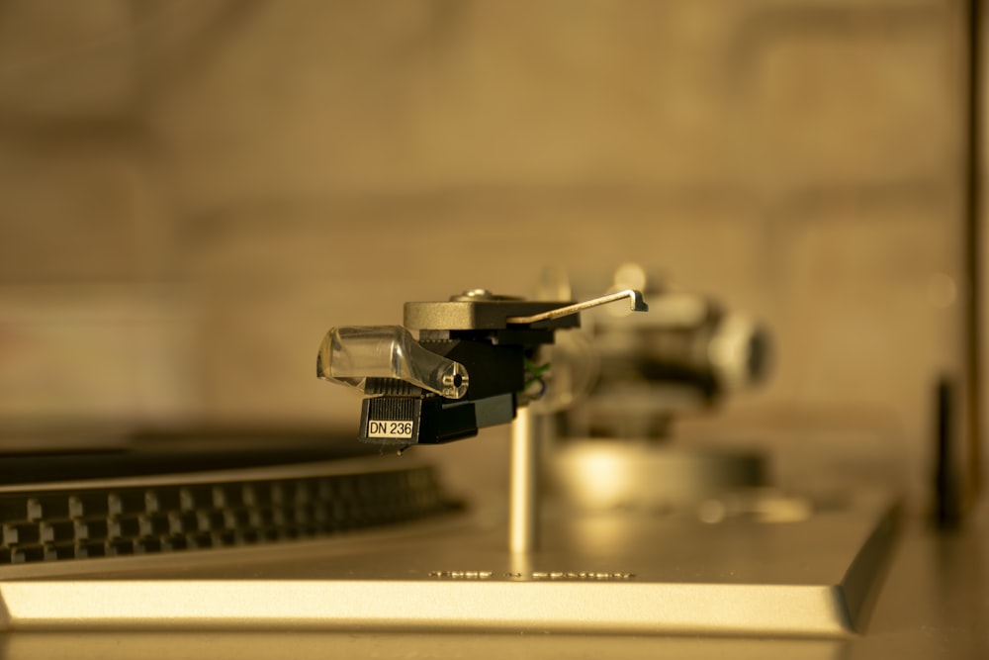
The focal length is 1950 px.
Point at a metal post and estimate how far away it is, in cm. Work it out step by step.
Location: (523, 484)
Opposite edges: (522, 552), (524, 406)
Size in the image = sqrt((524 - 522)^2 + (552 - 406)^2) = 146 px
Actual size: about 3.1 cm
Distance from the camera = focal length * actual size / size in the image = 1950 * 3.1 / 146 = 41.4 cm
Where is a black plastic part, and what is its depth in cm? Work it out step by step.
Location: (415, 421)
Opposite edges: (361, 422), (477, 421)
Size in the image = sqrt((477 - 361)^2 + (422 - 421)^2) = 116 px
Actual size: about 2.1 cm
Distance from the camera = focal length * actual size / size in the image = 1950 * 2.1 / 116 = 35.3 cm
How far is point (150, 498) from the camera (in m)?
0.411
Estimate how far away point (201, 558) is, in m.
0.410
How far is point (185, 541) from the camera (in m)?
0.412
